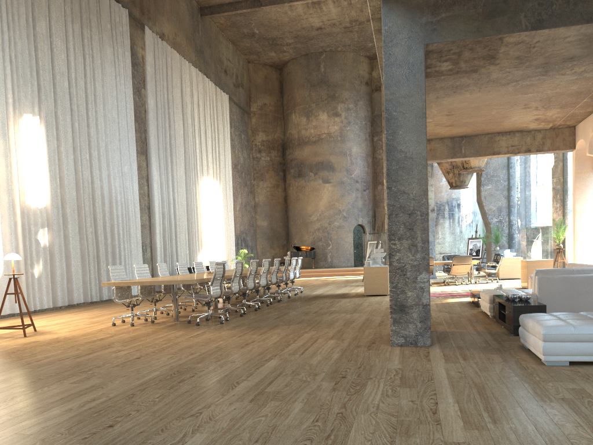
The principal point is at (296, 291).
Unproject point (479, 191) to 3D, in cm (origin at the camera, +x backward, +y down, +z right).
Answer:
(-1913, -375, 687)

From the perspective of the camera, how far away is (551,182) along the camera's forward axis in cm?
3838

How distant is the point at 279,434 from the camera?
3050 millimetres

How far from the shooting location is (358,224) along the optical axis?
27517 millimetres

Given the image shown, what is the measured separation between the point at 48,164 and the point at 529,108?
418 inches

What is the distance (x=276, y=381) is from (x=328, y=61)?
83.7 ft

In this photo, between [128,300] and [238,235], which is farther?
[238,235]

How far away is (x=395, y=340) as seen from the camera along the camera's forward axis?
18.9ft

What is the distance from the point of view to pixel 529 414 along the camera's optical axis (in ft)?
10.6

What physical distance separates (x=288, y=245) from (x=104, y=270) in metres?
16.4

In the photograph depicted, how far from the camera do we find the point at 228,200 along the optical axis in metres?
23.5

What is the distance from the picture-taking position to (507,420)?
123 inches

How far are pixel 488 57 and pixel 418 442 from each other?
193 inches

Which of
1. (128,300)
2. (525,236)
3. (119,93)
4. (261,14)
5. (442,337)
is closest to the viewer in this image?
(442,337)

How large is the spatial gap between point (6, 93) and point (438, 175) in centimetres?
1998

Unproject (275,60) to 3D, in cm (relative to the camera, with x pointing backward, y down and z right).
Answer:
(-2733, -1239, -114)

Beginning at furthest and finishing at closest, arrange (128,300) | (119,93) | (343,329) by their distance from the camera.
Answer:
1. (119,93)
2. (128,300)
3. (343,329)

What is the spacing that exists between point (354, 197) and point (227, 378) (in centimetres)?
2354

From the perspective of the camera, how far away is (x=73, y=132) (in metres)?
12.8

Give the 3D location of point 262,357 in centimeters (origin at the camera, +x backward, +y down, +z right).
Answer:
(-541, 71, -36)

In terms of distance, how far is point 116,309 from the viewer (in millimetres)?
11816

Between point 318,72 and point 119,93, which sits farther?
point 318,72

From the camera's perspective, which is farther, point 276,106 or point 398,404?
point 276,106
